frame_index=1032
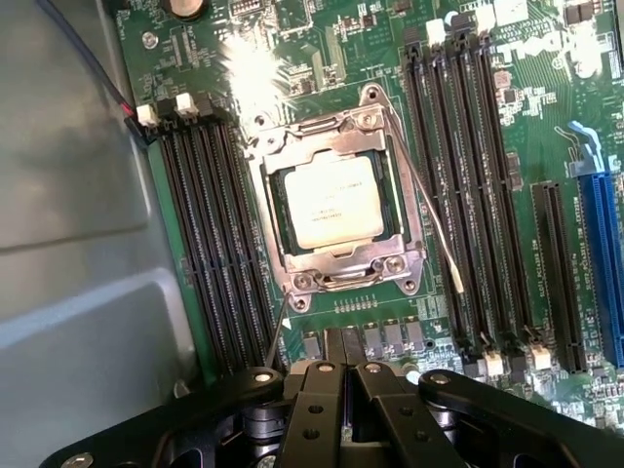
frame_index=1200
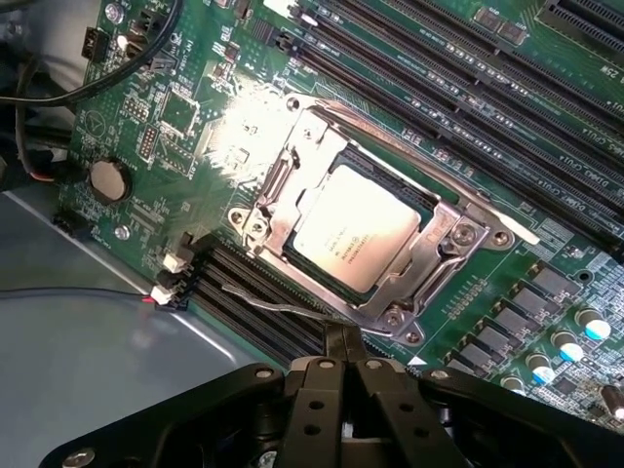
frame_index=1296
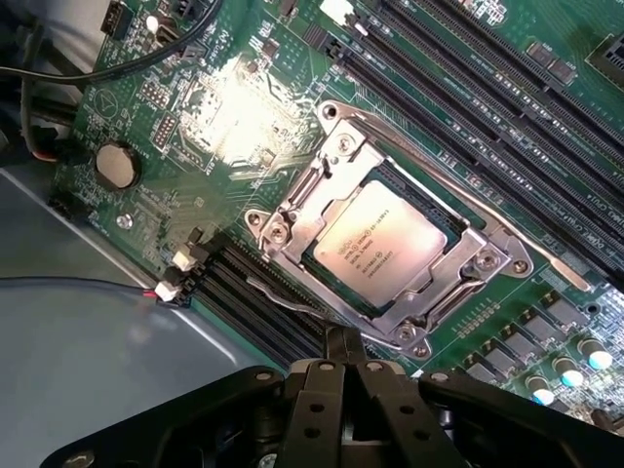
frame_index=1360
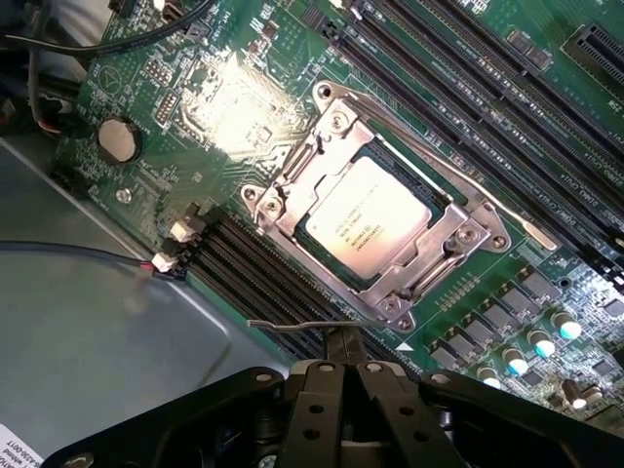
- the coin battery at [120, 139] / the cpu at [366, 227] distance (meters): 0.12
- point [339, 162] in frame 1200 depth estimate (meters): 0.15
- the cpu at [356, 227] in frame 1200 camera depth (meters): 0.15
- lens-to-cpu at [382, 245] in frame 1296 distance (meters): 0.15
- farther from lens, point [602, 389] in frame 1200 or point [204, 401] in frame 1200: point [602, 389] in frame 1200
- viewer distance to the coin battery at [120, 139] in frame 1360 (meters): 0.18
